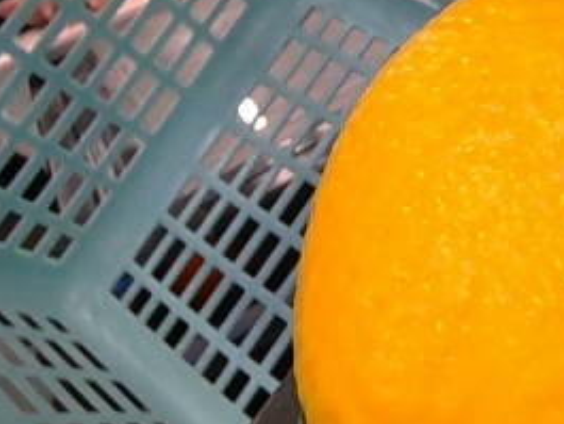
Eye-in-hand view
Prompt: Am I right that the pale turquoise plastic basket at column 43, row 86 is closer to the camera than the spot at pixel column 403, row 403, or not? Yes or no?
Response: no

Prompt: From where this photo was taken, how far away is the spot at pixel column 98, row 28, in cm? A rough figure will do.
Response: 38 cm

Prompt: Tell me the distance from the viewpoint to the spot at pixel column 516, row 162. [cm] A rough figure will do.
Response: 7 cm

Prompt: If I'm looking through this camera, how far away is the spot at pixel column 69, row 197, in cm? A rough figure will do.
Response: 43 cm

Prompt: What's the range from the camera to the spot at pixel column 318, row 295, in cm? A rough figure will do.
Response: 8 cm

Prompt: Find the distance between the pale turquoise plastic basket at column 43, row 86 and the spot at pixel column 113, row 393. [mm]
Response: 136 mm

